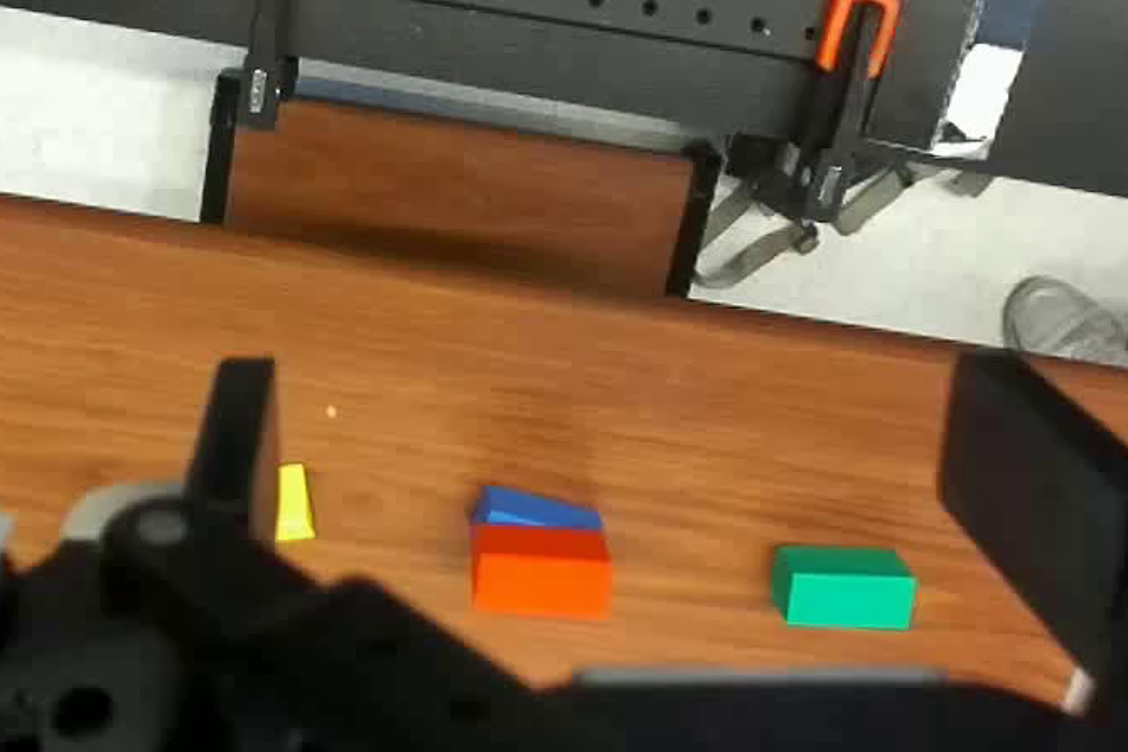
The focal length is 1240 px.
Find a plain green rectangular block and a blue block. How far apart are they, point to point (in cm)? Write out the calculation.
Plain green rectangular block: at (840, 587), depth ≈ 60.2 cm
Blue block: at (511, 506), depth ≈ 61.4 cm
Offset in the image plane ≈ 16.3 cm
Depth offset = 61.4 − 60.2 = 1.2 cm
Total distance = √(offset in the image plane² + depth offset²) = √(16.3² + 1.2²) = 16.3 cm
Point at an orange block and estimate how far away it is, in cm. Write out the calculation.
Location: (540, 570)
Edge pixels: (473, 566), (611, 576)
Span in the image = √((611 − 473)² + (576 − 566)²) = 138 px
Physical span ≈ 6.5 cm
Distance = focal length × physical span ÷ span in the image = 1240 × 6.5 ÷ 138 = 58.4 cm
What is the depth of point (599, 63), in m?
0.59
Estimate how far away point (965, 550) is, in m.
0.63
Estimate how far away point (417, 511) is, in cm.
62.4
